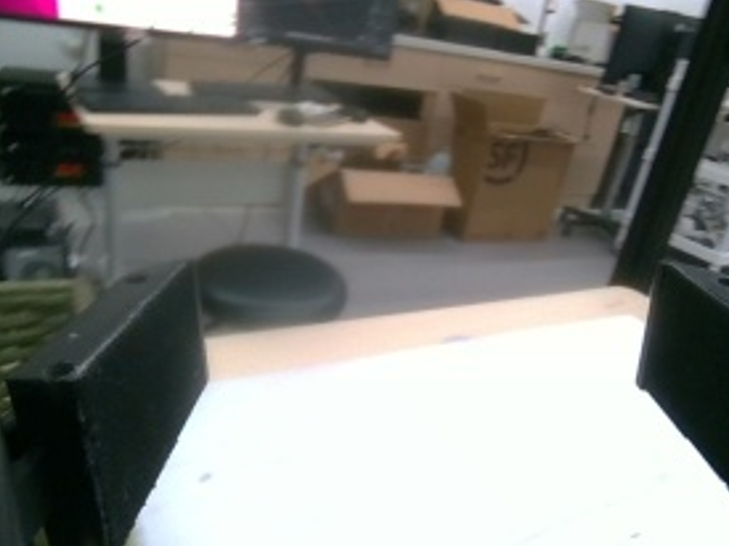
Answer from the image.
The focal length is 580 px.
In this image, which is closer: the surface at 483,221 or the surface at 351,276?
the surface at 351,276

Of the two, the surface at 650,234 and the surface at 558,56, which one is farther back?
the surface at 558,56

What is the depth value of the surface at 94,59? Roughly is fine.
1.6 meters

Camera-wise, the surface at 300,496 or the surface at 94,253, which is closer?
the surface at 300,496

